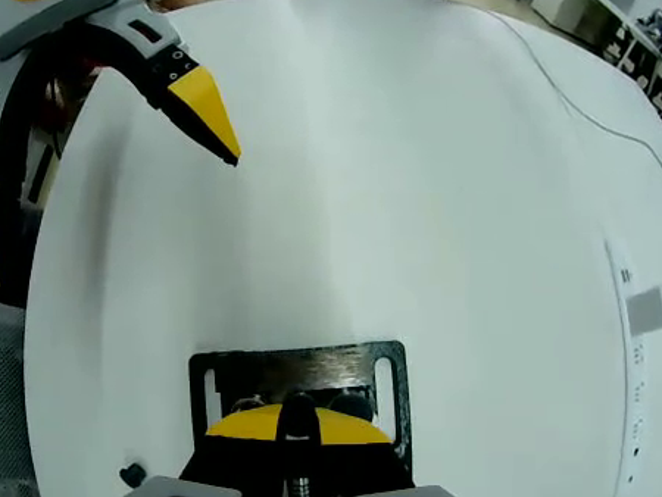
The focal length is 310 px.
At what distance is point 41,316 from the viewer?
180 millimetres

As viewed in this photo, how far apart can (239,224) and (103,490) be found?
244 mm

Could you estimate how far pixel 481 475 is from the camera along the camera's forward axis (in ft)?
0.537

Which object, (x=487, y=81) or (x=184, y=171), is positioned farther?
(x=487, y=81)

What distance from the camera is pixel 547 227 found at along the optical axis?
0.237 metres

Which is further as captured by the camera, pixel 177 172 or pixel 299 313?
pixel 177 172

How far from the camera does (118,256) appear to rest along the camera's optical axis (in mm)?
205

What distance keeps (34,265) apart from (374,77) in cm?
38.7

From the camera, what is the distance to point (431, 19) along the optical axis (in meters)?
0.347

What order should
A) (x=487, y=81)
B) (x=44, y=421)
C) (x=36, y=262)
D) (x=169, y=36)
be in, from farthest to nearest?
(x=487, y=81) → (x=36, y=262) → (x=44, y=421) → (x=169, y=36)

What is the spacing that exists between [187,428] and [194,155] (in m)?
0.216

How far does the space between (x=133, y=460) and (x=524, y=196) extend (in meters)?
0.386

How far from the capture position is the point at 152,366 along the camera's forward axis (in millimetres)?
179

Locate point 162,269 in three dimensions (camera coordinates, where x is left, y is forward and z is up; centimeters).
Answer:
(12.2, 20.4, -1.5)

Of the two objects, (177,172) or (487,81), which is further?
(487,81)

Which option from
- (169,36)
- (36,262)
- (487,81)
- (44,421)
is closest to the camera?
(169,36)

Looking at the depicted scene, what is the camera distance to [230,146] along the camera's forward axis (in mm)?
125

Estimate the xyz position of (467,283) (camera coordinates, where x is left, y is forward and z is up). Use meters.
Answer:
(-0.101, 0.214, -0.024)

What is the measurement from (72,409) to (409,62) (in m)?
0.466

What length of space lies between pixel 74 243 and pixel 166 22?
0.204 metres

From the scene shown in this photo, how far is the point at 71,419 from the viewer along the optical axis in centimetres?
15.3

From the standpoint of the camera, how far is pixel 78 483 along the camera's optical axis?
0.133 metres

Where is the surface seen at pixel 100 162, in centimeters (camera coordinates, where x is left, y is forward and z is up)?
(22.1, 23.7, 8.8)
